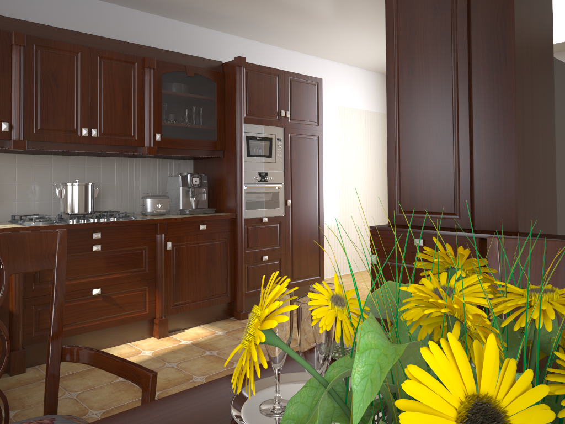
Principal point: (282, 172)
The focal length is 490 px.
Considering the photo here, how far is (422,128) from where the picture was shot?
2.71 meters

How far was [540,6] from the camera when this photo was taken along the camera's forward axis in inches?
104

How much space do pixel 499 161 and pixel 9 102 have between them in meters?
2.72

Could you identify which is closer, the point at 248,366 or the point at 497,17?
the point at 248,366

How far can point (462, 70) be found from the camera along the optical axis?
2.54m

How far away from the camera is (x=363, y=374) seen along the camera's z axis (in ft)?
0.94

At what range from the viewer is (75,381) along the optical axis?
2593 mm

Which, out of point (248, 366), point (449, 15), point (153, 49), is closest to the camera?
point (248, 366)

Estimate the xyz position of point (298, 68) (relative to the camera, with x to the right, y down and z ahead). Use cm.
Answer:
(17, -111, 519)

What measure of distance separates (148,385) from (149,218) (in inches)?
96.3

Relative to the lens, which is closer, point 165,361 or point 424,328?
point 424,328

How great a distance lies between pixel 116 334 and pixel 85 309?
0.95ft

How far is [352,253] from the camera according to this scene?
5.76 metres

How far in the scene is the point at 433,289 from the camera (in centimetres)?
36

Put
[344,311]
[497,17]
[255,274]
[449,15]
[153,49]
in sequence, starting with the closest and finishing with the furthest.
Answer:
[344,311]
[497,17]
[449,15]
[153,49]
[255,274]

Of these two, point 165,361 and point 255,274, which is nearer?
point 165,361

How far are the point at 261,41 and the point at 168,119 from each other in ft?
5.42

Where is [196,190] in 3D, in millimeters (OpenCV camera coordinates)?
(-675, 135, 3815)

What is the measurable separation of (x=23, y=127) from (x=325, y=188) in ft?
10.8

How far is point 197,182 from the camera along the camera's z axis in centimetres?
383

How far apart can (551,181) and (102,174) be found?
3.01m

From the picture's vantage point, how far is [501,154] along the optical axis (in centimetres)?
242

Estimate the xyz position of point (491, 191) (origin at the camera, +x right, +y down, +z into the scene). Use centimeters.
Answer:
(105, 9, 245)
